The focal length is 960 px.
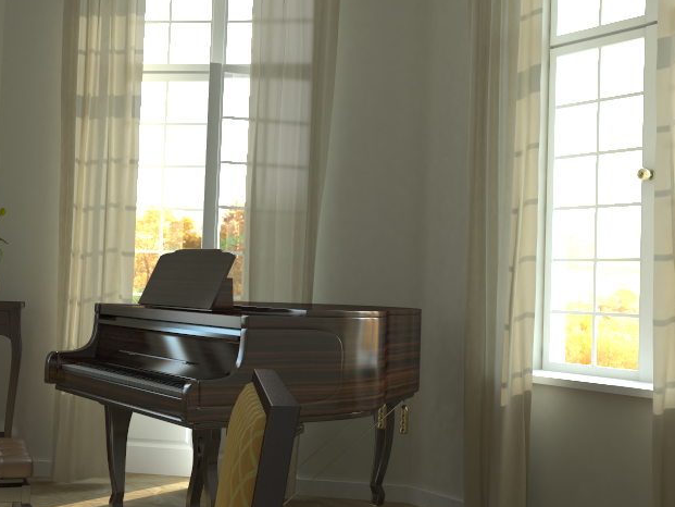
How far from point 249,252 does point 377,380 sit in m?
1.80

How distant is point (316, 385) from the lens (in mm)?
3950

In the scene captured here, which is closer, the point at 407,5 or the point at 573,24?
the point at 573,24

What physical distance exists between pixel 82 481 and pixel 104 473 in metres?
0.16

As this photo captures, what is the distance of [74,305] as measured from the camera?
19.8ft

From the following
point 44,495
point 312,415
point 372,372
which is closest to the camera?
point 312,415

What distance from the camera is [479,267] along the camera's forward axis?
17.2ft

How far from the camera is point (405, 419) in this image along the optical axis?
16.8ft

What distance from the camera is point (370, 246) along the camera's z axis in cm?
597

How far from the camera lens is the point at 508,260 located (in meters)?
5.02

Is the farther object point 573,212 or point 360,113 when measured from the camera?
point 360,113

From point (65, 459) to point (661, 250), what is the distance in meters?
3.75

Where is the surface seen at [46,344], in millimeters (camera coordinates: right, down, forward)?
(-1893, 590, 6235)

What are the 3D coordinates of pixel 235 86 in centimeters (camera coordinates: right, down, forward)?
(-66, -108, 621)

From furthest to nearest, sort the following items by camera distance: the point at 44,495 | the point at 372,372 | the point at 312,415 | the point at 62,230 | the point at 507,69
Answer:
the point at 62,230 > the point at 44,495 > the point at 507,69 > the point at 372,372 > the point at 312,415

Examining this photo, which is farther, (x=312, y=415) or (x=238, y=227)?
(x=238, y=227)

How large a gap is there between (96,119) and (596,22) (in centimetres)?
307

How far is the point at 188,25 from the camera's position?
6519mm

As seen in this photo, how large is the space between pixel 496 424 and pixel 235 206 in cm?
225

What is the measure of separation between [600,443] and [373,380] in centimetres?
133

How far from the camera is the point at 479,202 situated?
5.26m

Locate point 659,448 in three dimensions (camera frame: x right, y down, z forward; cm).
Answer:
(142, 86, 429)

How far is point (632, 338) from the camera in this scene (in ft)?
16.5
